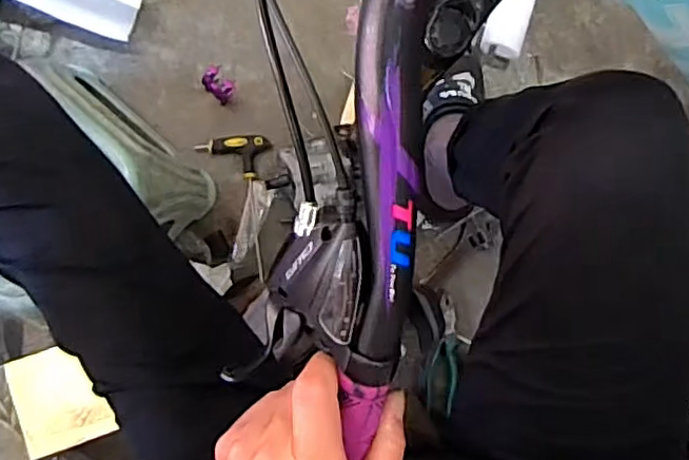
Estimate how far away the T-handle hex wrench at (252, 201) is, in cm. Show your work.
Edges: (215, 138), (261, 279)
Real size across the view ≈ 21.0 cm
Apparent size = √((261 − 215)² + (279 − 138)²) = 148 px
Focal length ≈ 650 px
Distance = focal length × real size ÷ apparent size = 650 × 21.0 ÷ 148 = 92.2 cm
